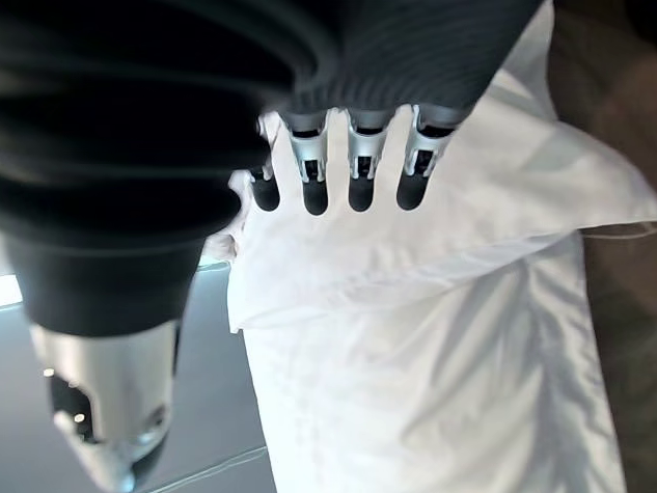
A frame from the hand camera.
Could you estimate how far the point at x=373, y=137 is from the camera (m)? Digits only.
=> 0.153
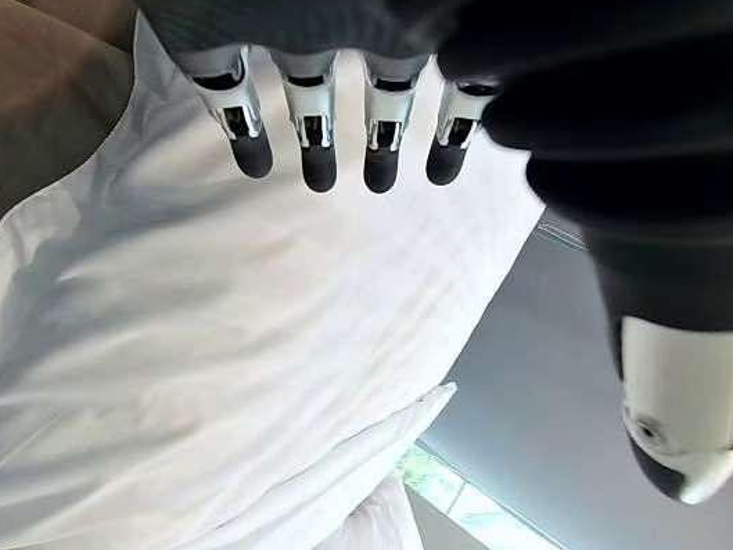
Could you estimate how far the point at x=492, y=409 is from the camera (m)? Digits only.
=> 1.546
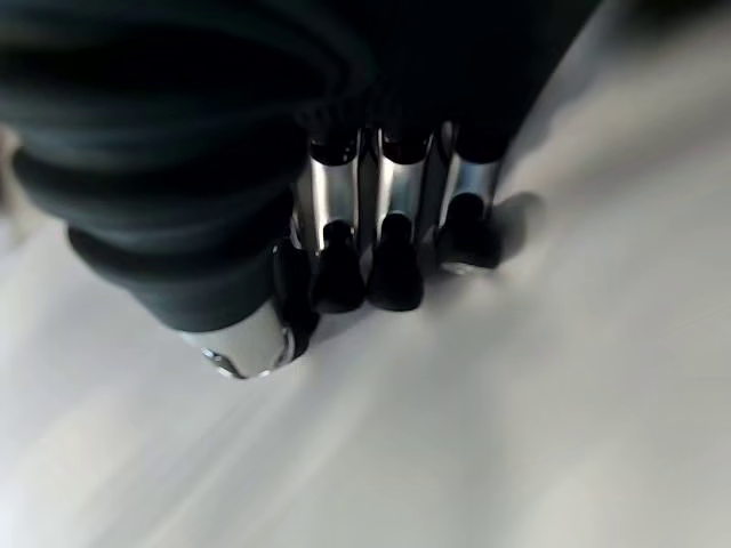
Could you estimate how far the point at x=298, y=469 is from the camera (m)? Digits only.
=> 0.148
